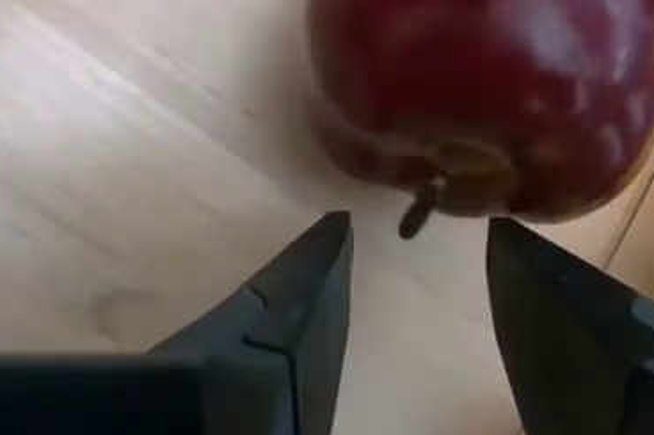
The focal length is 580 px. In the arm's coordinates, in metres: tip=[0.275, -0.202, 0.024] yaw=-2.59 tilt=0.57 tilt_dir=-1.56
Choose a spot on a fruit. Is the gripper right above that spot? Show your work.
Fruit: pixel (487, 0)
Where the gripper would land: (371, 227)
Error right in the picture ≈ -0.003 m
Error up in the picture ≈ 0.036 m
Picture right, in the arm's axes = (cos(yaw), sin(yaw)) = (cos(-2.59), sin(-2.59)) = (-0.852, -0.524)
Picture up, in the arm's axes = (-sin(yaw), cos(yaw)) = (0.524, -0.852)
Move = error right × picture right + error up × picture up = -0.003 × (-0.852, -0.524) + 0.036 × (0.524, -0.852) = (0.021, -0.029) m
Goal = tip + move = (0.275, -0.202) + (0.021, -0.029) = (0.296, -0.231) m
Length of the move = √(0.021² + (-0.029)²) = 0.036 m
Lined up (within 0.02 m)? 0.036 ≥ 0.02, so no
